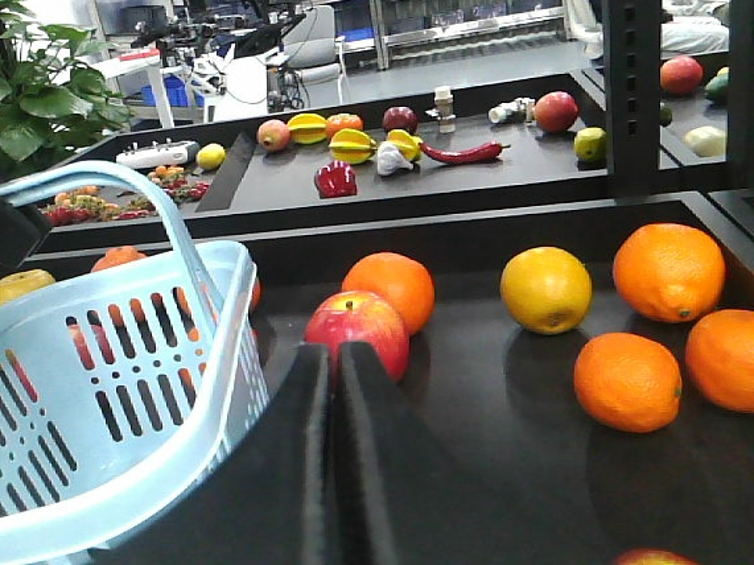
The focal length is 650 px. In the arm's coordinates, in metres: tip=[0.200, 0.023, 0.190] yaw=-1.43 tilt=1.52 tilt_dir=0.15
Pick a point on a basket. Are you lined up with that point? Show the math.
Basket: pixel (152, 478)
Where the gripper would land if lowered vertically: below the picture
Error right in the picture ~ -0.088 m
Error up in the picture ~ 0.109 m
Picture right, in the arm's axes = (cos(yaw), sin(yaw)) = (cos(-1.43), sin(-1.43)) = (0.140, -0.990)
Picture up, in the arm's axes = (-sin(yaw), cos(yaw)) = (0.990, 0.140)
Move = error right * picture right + error up * picture up = -0.088 * (0.140, -0.990) + 0.109 * (0.990, 0.140) = (0.096, 0.102) m
Goal = tip + move = (0.200, 0.023) + (0.096, 0.102) = (0.296, 0.125) m
Distance to move = sqrt(0.096**2 + 0.102**2) = 0.140 m
Lined up (within 0.02 m)? 0.140 >= 0.02, so no
